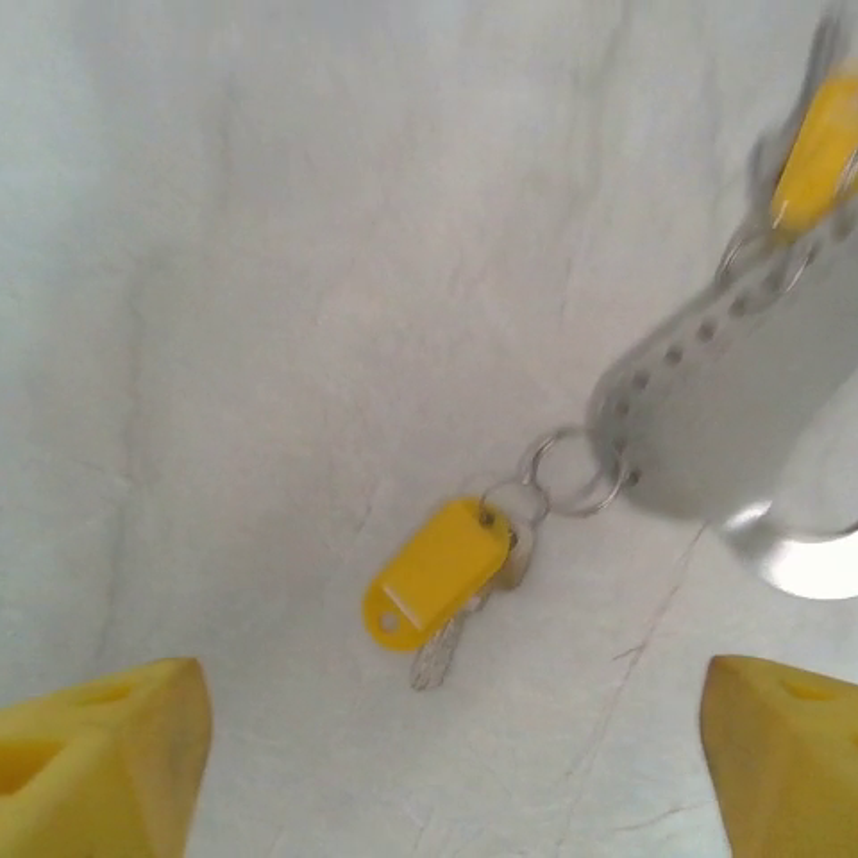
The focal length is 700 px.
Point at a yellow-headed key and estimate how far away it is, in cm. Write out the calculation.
Location: (460, 549)
Endpoints: (373, 635), (497, 512)
Size in the image = √((497 − 373)² + (635 − 512)²) = 175 px
Actual size ≈ 4.8 cm
Distance = focal length × actual size / size in the image = 700 × 4.8 / 175 = 19.2 cm
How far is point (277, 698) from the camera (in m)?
0.20
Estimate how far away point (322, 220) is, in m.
0.21
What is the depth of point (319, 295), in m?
0.20
